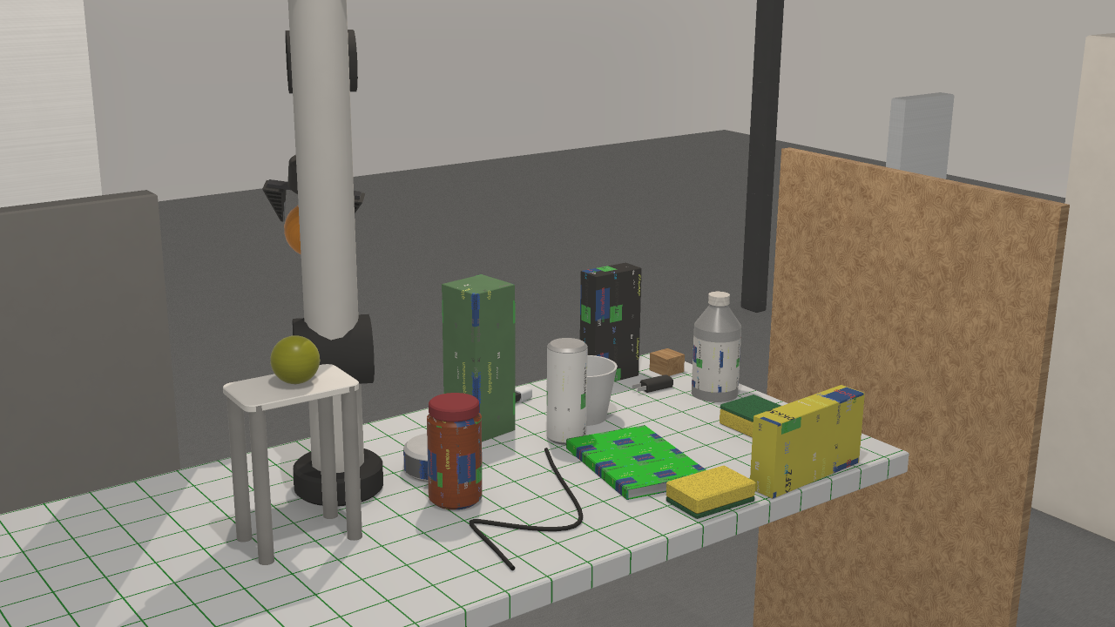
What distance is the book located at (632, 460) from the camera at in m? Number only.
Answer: 1.66
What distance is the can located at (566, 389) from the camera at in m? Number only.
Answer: 1.72
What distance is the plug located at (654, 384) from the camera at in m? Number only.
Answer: 1.93
